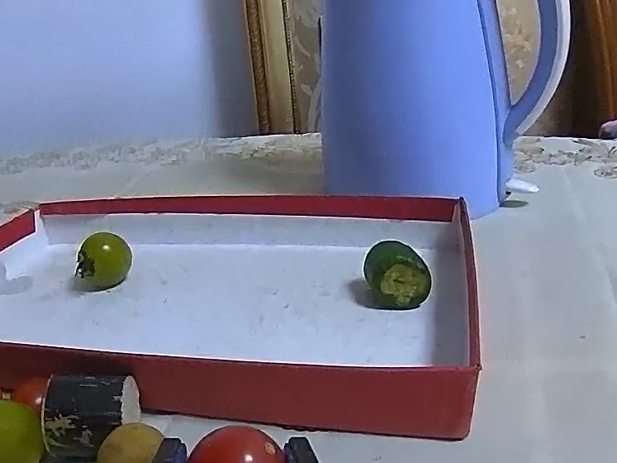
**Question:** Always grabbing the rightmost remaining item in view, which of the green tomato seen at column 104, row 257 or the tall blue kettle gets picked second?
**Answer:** The green tomato

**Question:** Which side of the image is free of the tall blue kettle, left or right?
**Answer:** Left

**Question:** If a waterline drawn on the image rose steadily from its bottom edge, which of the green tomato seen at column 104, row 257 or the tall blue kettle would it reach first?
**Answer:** The green tomato

